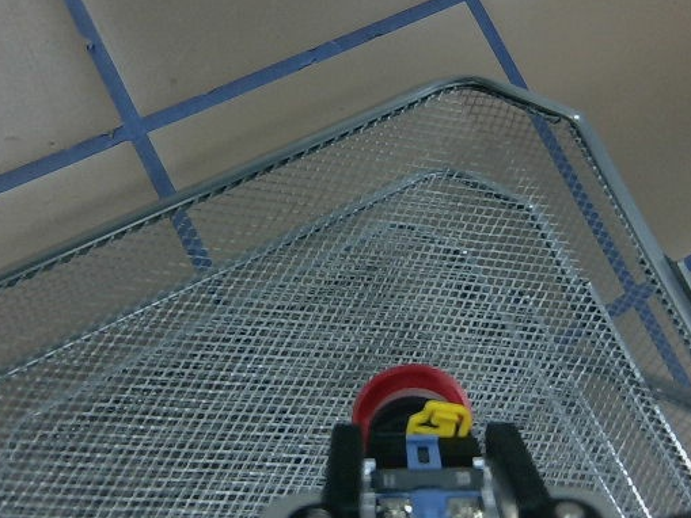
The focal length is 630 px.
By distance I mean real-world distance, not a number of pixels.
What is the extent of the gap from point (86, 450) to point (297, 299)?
13.8cm

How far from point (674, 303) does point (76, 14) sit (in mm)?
366

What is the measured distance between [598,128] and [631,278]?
0.346ft

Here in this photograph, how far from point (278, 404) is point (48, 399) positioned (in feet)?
0.408

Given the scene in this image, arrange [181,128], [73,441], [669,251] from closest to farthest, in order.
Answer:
1. [73,441]
2. [181,128]
3. [669,251]

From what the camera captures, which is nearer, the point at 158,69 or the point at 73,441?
the point at 73,441

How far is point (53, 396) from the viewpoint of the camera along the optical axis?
13.96 inches

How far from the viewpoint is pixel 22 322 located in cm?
35.8

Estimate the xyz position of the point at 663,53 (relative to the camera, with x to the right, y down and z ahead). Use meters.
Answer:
(0.229, -0.149, 0.440)

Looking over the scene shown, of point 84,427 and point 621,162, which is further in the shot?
point 621,162

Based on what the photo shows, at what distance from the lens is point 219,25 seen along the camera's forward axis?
15.67 inches

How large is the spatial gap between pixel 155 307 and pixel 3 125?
0.452ft

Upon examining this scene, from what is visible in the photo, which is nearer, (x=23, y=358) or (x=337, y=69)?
(x=23, y=358)

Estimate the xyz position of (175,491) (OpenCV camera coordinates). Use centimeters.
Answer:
(-9.0, 12.3, 34.5)

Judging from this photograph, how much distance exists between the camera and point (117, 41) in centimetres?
38.8

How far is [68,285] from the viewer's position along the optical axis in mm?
364

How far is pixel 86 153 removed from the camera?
0.376 meters

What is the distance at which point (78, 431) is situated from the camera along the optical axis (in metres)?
0.350

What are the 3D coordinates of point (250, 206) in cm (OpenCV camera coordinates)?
(-5.7, -3.2, 38.4)

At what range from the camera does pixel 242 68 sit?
0.396 metres

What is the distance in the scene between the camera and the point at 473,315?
15.18 inches

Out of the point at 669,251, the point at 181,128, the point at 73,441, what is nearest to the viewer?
the point at 73,441

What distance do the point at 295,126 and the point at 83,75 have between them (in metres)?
0.129
